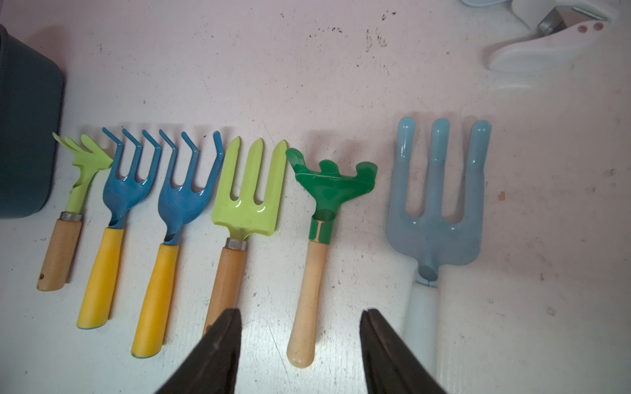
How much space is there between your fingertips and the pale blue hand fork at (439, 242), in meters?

0.123 meters

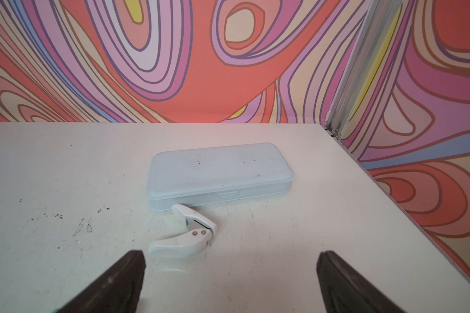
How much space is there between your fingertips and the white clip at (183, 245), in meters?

0.103 meters

